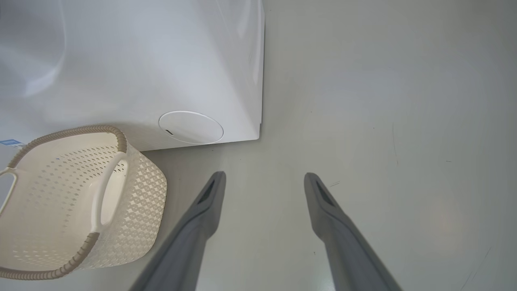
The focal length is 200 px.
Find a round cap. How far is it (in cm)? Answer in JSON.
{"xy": [190, 127], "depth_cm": 33.1}
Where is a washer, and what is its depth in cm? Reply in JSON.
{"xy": [161, 60], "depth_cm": 21.5}
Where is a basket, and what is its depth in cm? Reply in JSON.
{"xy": [133, 189], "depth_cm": 29.9}
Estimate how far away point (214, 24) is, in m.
0.20
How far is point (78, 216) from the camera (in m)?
0.42
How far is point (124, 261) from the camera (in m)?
0.29
